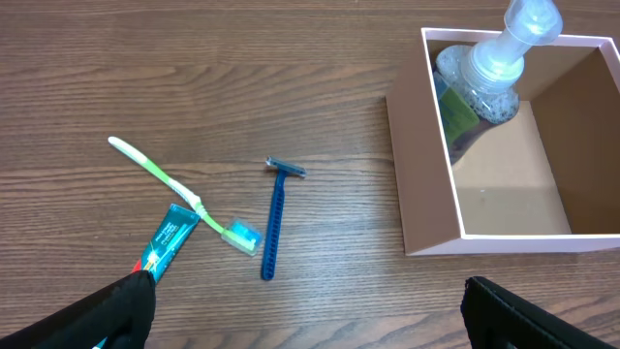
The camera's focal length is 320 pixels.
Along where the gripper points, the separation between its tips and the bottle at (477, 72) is 191 millimeters.
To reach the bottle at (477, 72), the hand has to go right.
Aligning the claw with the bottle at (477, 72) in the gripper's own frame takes 133 millimeters right and 36 millimeters up.
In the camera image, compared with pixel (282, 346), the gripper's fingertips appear higher.
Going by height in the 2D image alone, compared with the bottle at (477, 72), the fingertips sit lower.
